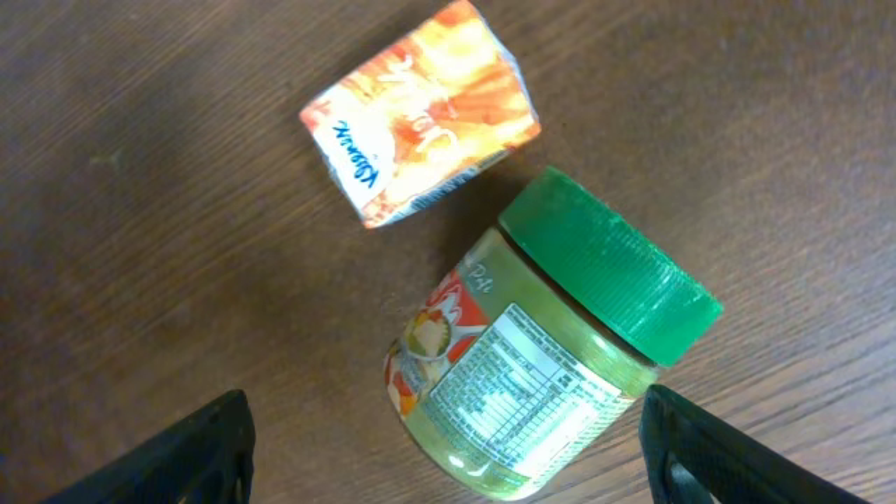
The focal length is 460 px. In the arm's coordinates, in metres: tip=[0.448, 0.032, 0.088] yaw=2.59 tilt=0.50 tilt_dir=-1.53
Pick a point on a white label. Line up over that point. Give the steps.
White label: at (527, 403)
Spot straight below the gripper: (472, 377)
Gap right in the picture ~ 0.014 m
Gap up in the picture ~ -0.006 m
Picture right, in the arm's axes = (cos(yaw), sin(yaw)) = (cos(2.59), sin(2.59)) = (-0.852, 0.524)
Picture up, in the arm's axes = (-sin(yaw), cos(yaw)) = (-0.524, -0.852)
Move = gap right * picture right + gap up * picture up = 0.014 * (-0.852, 0.524) + (-0.006) * (-0.524, -0.852) = (-0.009, 0.012) m
Goal = tip + move = (0.448, 0.032) + (-0.009, 0.012) = (0.439, 0.044) m
Distance to move = sqrt((-0.009)**2 + 0.012**2) = 0.015 m
Already lined up (within 0.02 m)? 0.015 < 0.02, so yes
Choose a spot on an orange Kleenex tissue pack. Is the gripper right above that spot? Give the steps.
Orange Kleenex tissue pack: at (424, 116)
Spot straight below the gripper: (472, 377)
Gap right in the picture ~ -0.028 m
Gap up in the picture ~ 0.078 m
Picture right, in the arm's axes = (cos(yaw), sin(yaw)) = (cos(2.59), sin(2.59)) = (-0.852, 0.524)
Picture up, in the arm's axes = (-sin(yaw), cos(yaw)) = (-0.524, -0.852)
Move = gap right * picture right + gap up * picture up = -0.028 * (-0.852, 0.524) + 0.078 * (-0.524, -0.852) = (-0.017, -0.081) m
Goal = tip + move = (0.448, 0.032) + (-0.017, -0.081) = (0.431, -0.049) m
Distance to move = sqrt((-0.017)**2 + (-0.081)**2) = 0.083 m
Lined up (within 0.02 m)? 0.083 >= 0.02, so no
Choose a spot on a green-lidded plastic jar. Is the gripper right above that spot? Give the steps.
Green-lidded plastic jar: at (546, 333)
Spot straight below the gripper: (472, 377)
Gap right in the picture ~ 0.019 m
Gap up in the picture ~ 0.014 m
Picture right, in the arm's axes = (cos(yaw), sin(yaw)) = (cos(2.59), sin(2.59)) = (-0.852, 0.524)
Picture up, in the arm's axes = (-sin(yaw), cos(yaw)) = (-0.524, -0.852)
Move = gap right * picture right + gap up * picture up = 0.019 * (-0.852, 0.524) + 0.014 * (-0.524, -0.852) = (-0.024, -0.002) m
Goal = tip + move = (0.448, 0.032) + (-0.024, -0.002) = (0.424, 0.030) m
Distance to move = sqrt((-0.024)**2 + (-0.002)**2) = 0.024 m
Lined up (within 0.02 m)? 0.024 >= 0.02, so no
